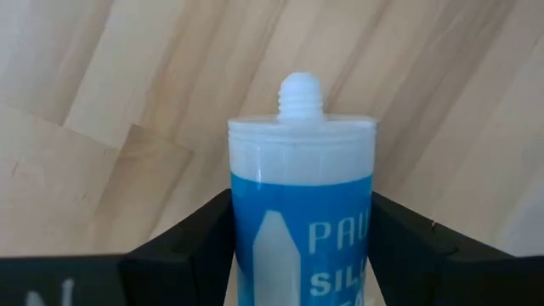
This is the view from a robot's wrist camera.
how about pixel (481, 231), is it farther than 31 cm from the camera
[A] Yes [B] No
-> B
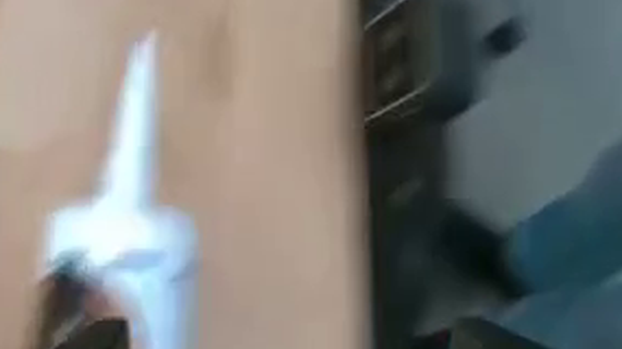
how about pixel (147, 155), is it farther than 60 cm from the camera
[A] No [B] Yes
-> A
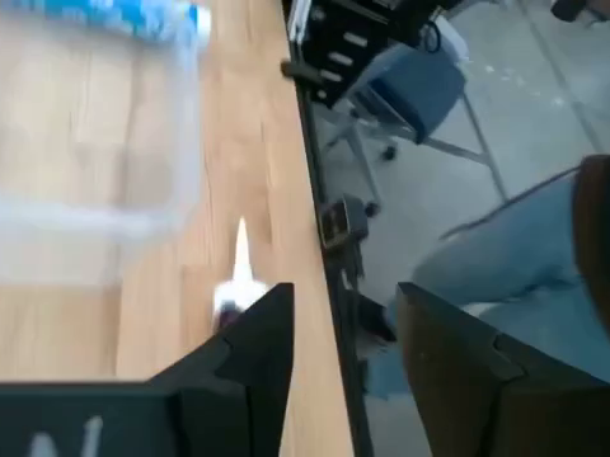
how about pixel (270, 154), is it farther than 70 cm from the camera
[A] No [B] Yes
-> A
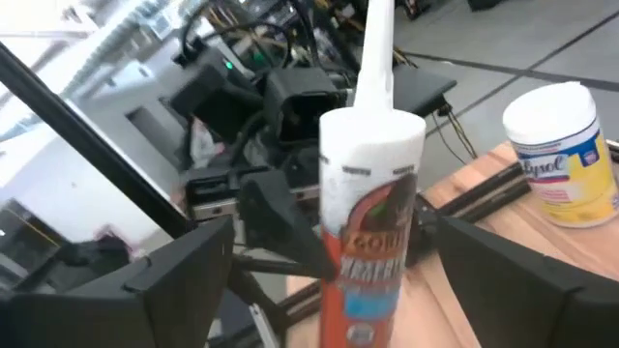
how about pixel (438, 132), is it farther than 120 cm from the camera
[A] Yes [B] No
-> A
